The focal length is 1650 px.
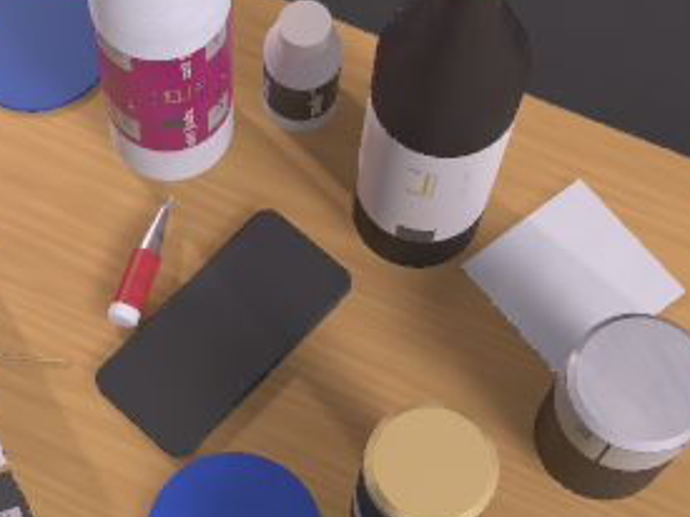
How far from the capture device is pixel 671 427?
2.804 ft

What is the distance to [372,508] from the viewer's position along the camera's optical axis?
0.841 m

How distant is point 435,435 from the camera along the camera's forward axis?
0.834 meters

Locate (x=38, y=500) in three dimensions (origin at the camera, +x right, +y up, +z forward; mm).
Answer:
(-174, -139, 932)

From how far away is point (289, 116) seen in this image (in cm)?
101.0

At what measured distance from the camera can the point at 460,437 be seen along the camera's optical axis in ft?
2.736

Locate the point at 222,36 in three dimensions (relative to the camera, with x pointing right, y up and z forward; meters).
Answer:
(-0.066, 0.118, 0.890)

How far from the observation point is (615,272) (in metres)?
1.001

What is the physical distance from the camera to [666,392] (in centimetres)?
86.2

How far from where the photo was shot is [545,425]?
92.3cm

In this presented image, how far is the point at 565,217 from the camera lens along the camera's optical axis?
1.013 metres

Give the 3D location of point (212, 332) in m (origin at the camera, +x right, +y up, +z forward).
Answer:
(-0.077, -0.043, 0.967)

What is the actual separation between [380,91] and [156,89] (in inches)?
5.24
